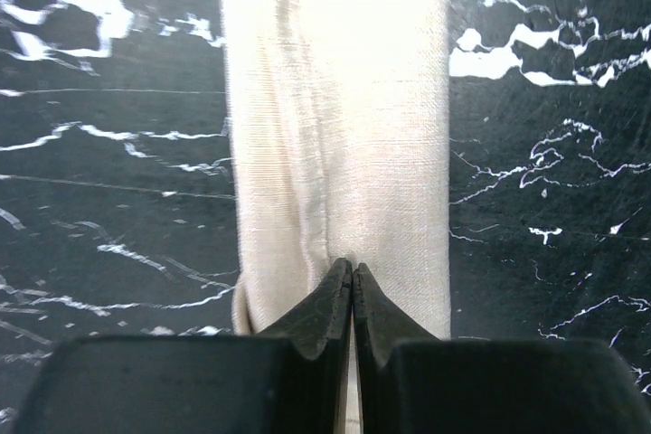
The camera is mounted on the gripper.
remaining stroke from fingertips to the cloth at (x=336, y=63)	0.050 metres
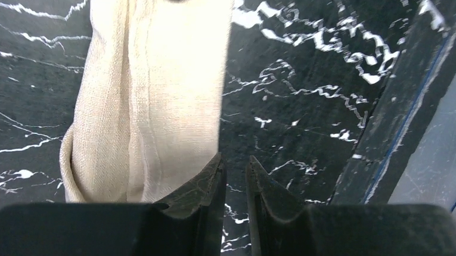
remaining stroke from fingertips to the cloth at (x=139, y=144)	0.015 metres
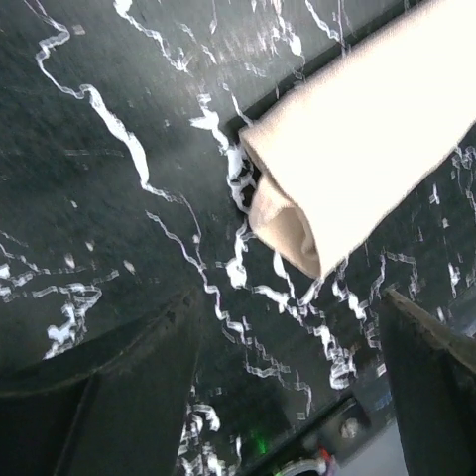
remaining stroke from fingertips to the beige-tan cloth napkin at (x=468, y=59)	0.145 metres
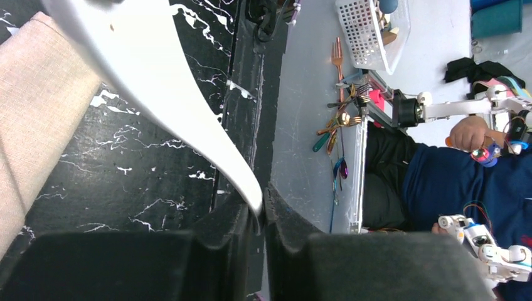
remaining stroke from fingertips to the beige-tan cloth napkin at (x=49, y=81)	0.117 metres
